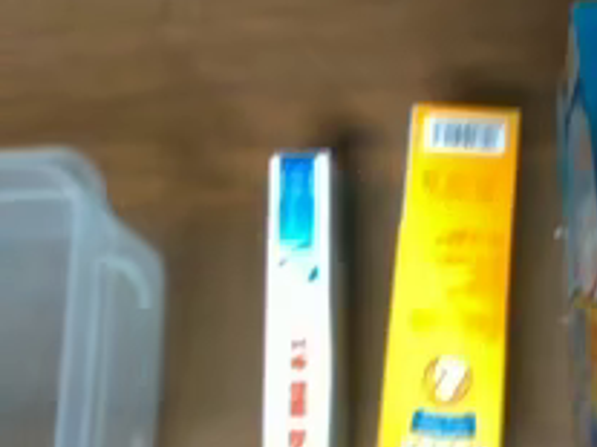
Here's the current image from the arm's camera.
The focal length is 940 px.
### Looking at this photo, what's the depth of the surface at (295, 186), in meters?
0.353

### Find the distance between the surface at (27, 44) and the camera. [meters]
0.455

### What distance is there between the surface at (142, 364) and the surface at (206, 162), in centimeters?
9.4

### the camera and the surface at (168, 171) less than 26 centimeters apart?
No.

